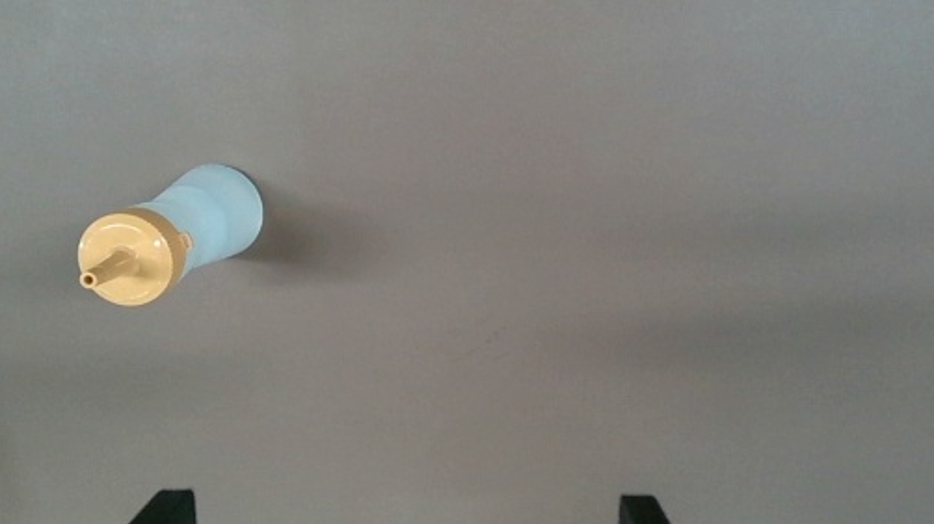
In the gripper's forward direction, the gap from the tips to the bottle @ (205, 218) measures 28 cm.
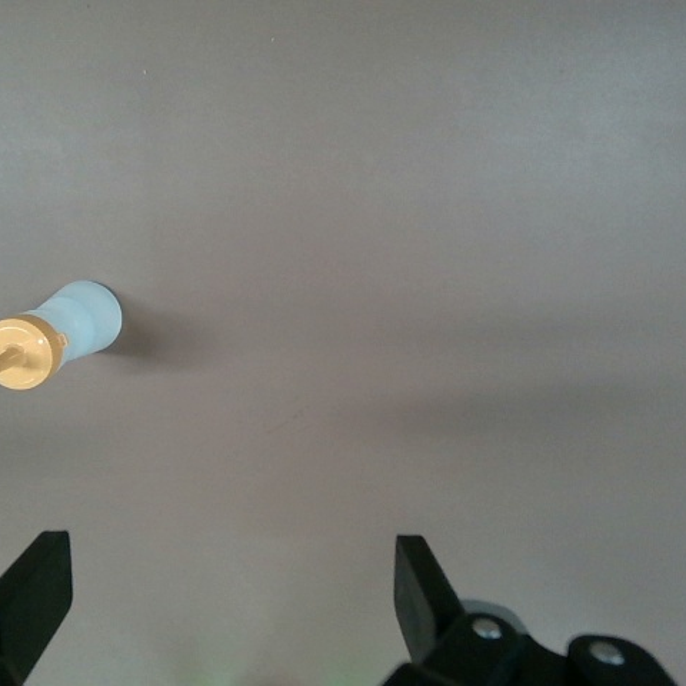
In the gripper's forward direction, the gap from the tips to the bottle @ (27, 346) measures 23 cm.
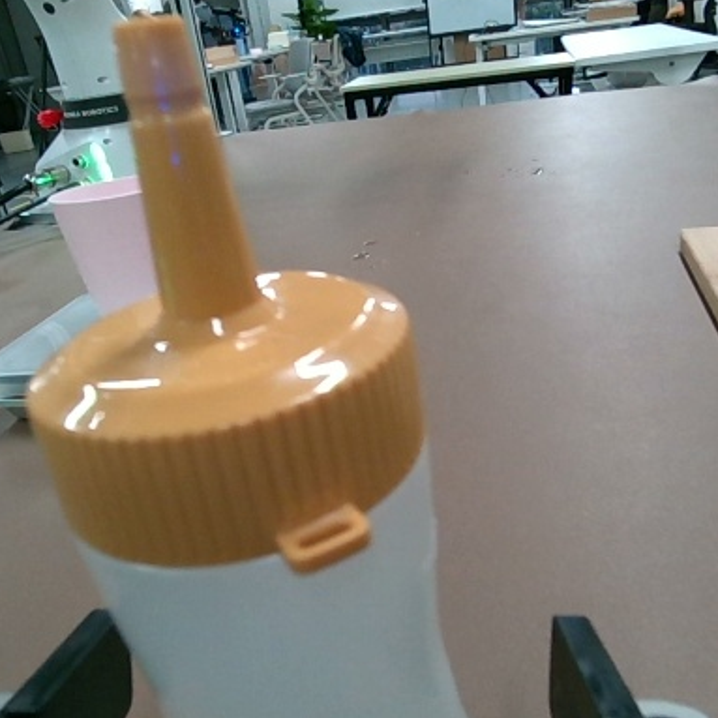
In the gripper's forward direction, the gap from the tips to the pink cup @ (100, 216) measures 27 cm.
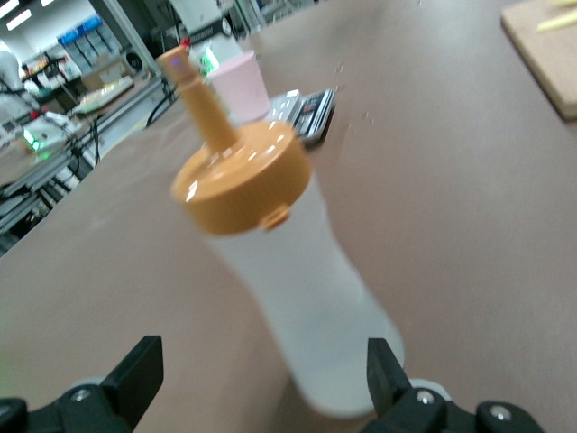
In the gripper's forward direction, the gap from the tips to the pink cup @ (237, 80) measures 35 cm.
